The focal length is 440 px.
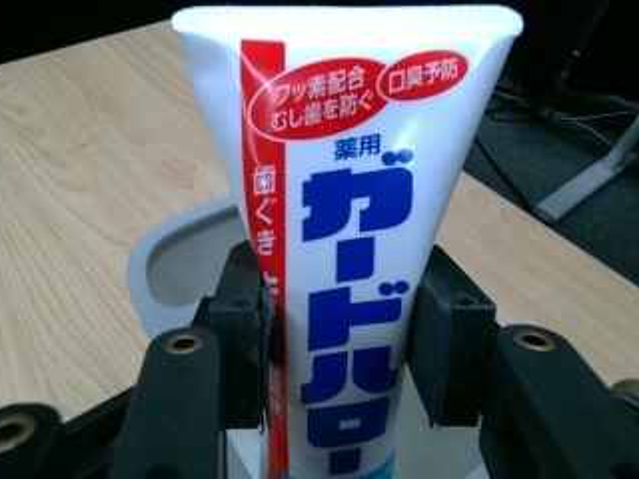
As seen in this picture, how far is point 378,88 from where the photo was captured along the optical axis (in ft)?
0.214

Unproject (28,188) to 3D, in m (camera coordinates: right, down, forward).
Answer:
(-0.207, -0.036, 0.297)

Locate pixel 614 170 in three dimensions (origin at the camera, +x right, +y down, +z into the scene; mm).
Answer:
(892, -209, 1357)

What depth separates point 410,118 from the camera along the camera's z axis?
68 mm

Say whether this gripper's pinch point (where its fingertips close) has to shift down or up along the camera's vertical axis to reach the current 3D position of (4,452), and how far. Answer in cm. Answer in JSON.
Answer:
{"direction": "down", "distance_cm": 1.8}

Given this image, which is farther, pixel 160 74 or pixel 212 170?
pixel 160 74

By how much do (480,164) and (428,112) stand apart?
4.598 feet

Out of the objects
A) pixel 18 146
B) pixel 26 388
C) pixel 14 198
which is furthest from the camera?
pixel 18 146

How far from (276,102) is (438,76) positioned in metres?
0.025

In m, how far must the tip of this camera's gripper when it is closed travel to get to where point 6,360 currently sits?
0.207

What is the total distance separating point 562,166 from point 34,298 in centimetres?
149.9

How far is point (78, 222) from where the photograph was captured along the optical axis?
28.2 centimetres

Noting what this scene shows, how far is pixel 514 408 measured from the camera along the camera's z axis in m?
0.063

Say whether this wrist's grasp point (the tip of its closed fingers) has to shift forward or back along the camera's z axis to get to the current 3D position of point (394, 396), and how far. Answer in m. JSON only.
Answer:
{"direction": "back", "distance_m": 0.023}

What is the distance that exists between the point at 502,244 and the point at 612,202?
1.248 metres

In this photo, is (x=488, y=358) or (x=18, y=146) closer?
(x=488, y=358)

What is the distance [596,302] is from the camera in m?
0.286

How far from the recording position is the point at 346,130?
0.067 metres

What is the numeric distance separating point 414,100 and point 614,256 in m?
1.348

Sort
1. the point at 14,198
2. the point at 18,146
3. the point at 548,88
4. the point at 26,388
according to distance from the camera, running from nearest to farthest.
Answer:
the point at 26,388 < the point at 14,198 < the point at 18,146 < the point at 548,88

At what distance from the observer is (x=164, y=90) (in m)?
0.386

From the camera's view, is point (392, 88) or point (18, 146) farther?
point (18, 146)

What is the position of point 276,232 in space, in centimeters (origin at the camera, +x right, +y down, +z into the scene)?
(-0.7, -0.1, 7.4)

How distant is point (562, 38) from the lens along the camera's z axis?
4.625 feet

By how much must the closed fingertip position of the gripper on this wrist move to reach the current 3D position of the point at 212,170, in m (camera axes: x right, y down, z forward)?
(-0.085, -0.059, 0.214)

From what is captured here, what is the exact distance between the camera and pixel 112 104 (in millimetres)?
366
